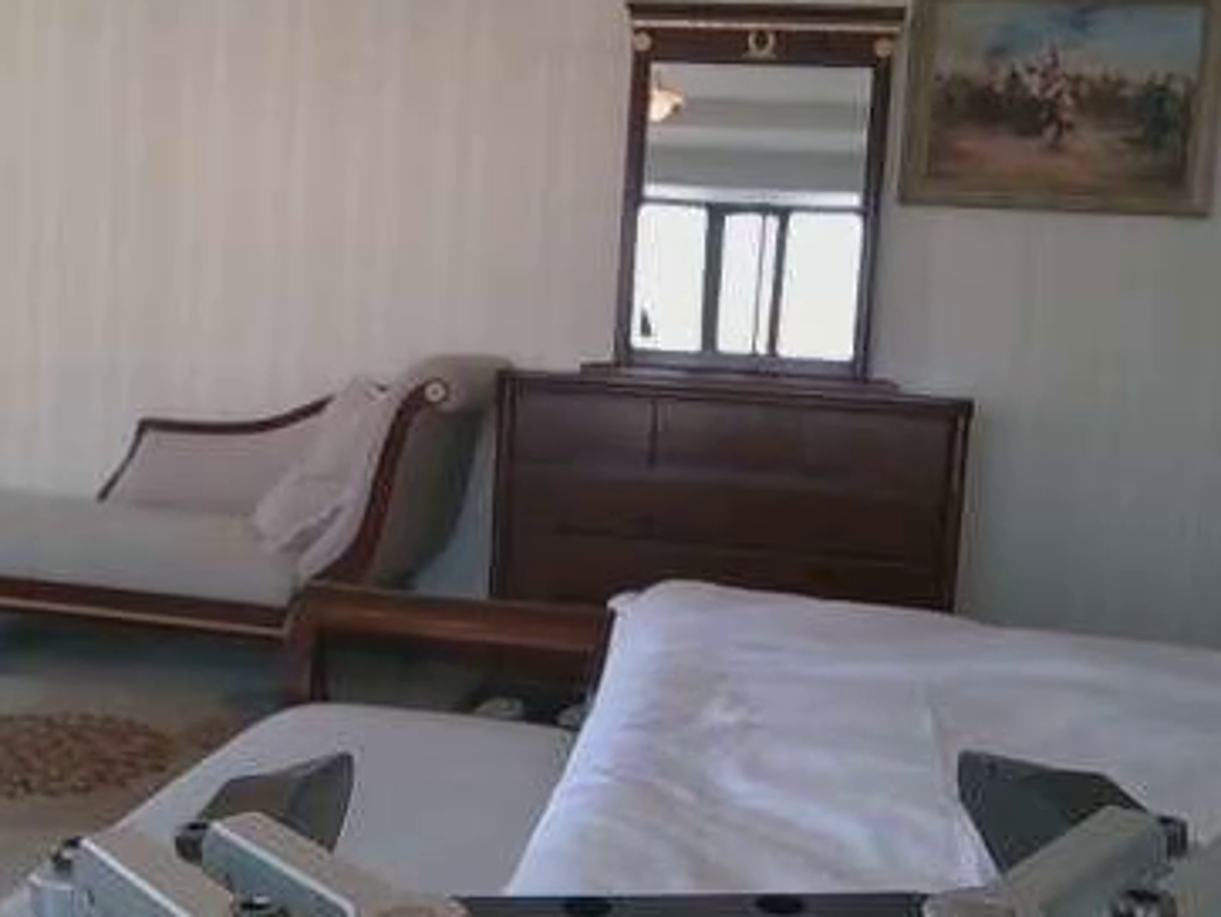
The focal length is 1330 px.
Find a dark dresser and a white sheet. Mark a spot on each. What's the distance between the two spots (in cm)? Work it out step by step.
Dark dresser: pixel (642, 477), depth ≈ 331.4 cm
White sheet: pixel (770, 743), depth ≈ 115.9 cm
Difference in the image plane ≈ 23.4 cm
Depth difference = 331.4 − 115.9 = 215.5 cm
Total distance = √(difference in the image plane² + depth difference²) = √(23.4² + 215.5²) = 216.8 cm
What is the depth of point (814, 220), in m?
3.638
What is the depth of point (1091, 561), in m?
3.627
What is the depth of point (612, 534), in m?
3.334
